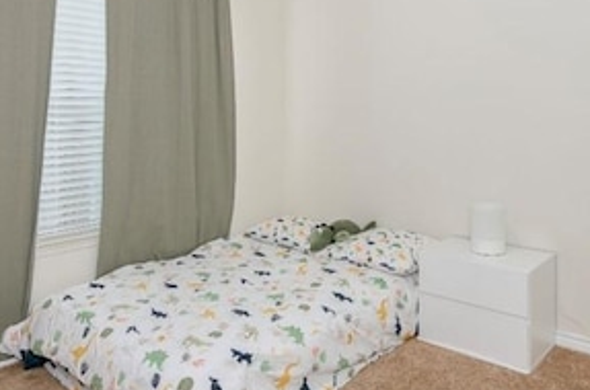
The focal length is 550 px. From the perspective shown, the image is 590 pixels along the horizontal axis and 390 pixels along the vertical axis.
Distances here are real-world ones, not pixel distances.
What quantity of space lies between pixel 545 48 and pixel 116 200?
2.25 meters

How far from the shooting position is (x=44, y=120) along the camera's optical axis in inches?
99.9

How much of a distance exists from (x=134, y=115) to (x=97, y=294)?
0.92 m

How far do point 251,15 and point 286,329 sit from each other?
209cm

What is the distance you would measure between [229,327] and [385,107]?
1653 mm

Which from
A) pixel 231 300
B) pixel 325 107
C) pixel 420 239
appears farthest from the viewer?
pixel 325 107

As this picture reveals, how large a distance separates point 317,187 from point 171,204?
999 mm

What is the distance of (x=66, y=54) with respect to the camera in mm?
2651

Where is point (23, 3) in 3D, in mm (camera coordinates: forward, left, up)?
(2387, 1210, 867)

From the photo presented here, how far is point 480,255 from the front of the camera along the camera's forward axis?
2589mm

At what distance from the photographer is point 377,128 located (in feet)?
10.7

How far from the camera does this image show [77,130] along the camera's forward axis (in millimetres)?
2737

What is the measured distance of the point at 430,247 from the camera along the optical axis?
2753 millimetres

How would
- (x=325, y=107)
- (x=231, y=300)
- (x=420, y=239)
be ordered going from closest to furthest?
(x=231, y=300) < (x=420, y=239) < (x=325, y=107)

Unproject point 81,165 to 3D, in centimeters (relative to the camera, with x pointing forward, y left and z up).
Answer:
(278, 106, 17)

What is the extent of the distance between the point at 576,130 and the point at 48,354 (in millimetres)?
2467

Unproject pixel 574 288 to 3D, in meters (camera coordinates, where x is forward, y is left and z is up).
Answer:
(2.61, -1.30, -0.41)

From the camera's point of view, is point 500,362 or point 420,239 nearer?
point 500,362

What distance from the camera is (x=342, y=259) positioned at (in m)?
2.90

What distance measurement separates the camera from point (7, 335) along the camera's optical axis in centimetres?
253

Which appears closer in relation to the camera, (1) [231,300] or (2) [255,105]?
(1) [231,300]

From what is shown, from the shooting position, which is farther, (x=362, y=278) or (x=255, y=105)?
(x=255, y=105)

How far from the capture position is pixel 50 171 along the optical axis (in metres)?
2.68
